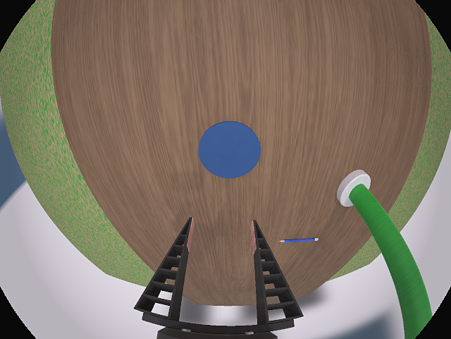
Operator: Along the gripper's pointing direction, how far is the fingertip plane from the coaster at x=229, y=150?
Robot: Roughly 11.9 centimetres ahead of the tips.
Operator: The pencil at x=299, y=240, left of the hand or right of it?
Robot: Confirmed: right.
Operator: In which lateral direction, left or right, does pixel x=318, y=37 sit relative to the gripper?
Robot: Right, judging by the image.
Operator: How far is pixel x=203, y=61 from where the fingertips are?
Robot: That's about 19.3 centimetres.
Operator: Q: lateral offset of the coaster at x=229, y=150 from the end effector's fingertips.
Robot: 0.6 centimetres to the right, more or less.
